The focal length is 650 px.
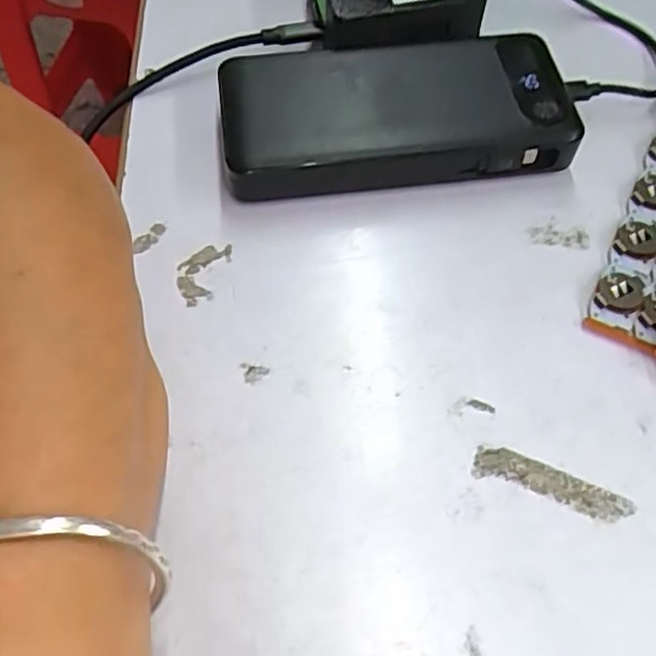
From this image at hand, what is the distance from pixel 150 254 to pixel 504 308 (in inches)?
6.00

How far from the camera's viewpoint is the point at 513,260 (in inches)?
11.17

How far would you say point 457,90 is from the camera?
300 mm

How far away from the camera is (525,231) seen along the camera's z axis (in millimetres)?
290

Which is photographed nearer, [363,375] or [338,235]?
[363,375]

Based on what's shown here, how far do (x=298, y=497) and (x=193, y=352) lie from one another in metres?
0.070

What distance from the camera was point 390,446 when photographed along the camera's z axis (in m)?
0.237

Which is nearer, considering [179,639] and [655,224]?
[179,639]

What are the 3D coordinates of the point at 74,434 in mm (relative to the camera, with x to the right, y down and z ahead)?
(-68, 28, 174)

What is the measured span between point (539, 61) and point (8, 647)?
31.4 cm

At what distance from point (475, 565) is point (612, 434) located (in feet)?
0.238

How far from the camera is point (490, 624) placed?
20.7 cm

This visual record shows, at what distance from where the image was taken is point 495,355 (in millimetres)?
260

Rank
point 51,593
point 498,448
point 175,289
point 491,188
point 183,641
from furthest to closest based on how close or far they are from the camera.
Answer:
point 491,188
point 175,289
point 498,448
point 183,641
point 51,593

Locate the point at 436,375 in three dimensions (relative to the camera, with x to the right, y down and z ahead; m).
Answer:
(0.042, 0.018, 0.254)

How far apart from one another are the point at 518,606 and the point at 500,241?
0.152 meters

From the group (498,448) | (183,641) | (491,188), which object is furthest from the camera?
(491,188)

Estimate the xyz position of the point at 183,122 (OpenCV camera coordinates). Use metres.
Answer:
(-0.075, -0.106, 0.336)

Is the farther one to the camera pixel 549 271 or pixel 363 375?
pixel 549 271

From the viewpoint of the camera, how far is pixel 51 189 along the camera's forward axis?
211mm

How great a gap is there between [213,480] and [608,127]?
252 mm

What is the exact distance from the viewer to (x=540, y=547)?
0.220 metres

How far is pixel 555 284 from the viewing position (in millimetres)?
277
